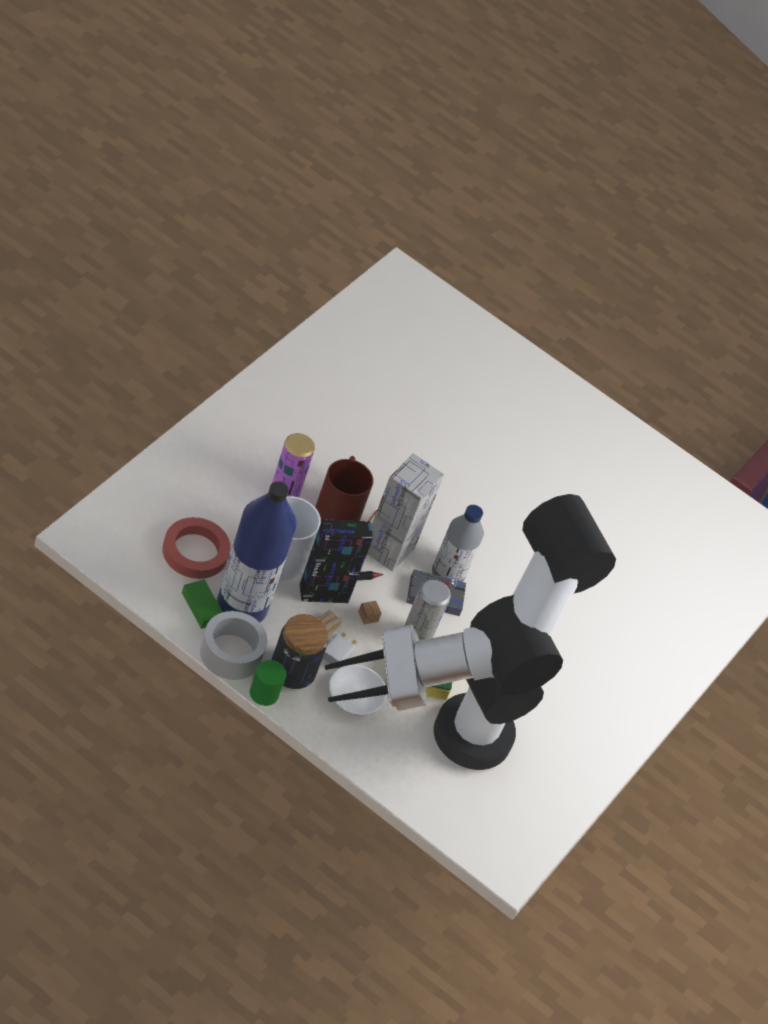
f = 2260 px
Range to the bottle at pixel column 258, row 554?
approximately 11.8 ft
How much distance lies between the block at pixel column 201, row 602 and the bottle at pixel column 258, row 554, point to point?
approximately 0.6 ft
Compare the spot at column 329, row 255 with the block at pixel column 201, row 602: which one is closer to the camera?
the block at pixel column 201, row 602
